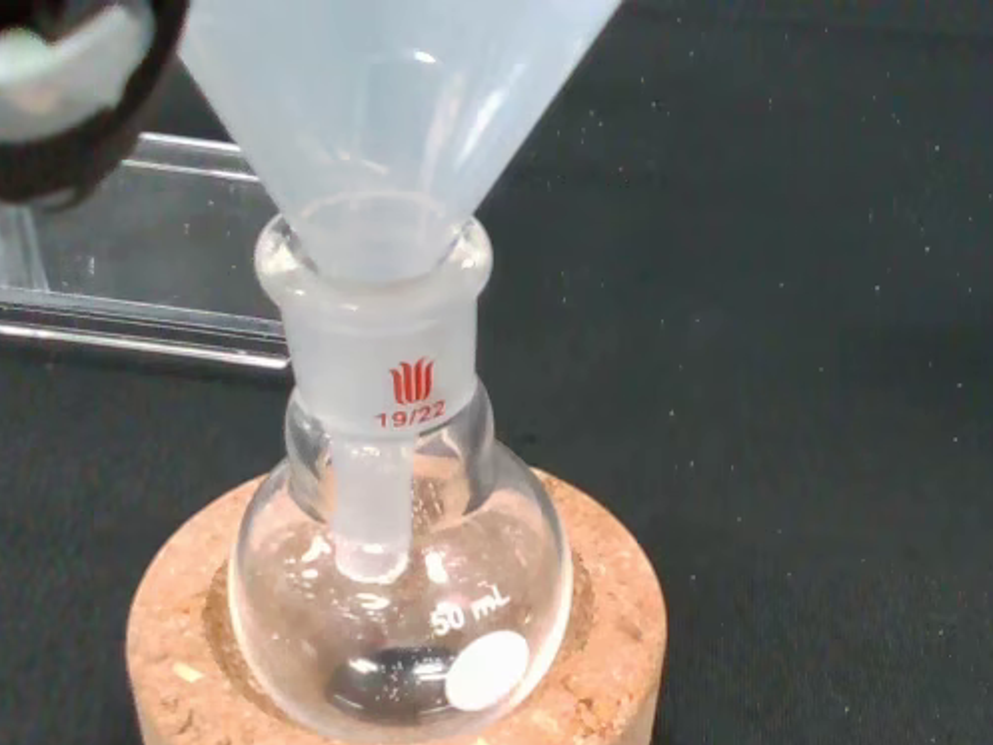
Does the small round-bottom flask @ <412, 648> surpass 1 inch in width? Yes
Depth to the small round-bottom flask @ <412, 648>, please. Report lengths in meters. 0.16 meters
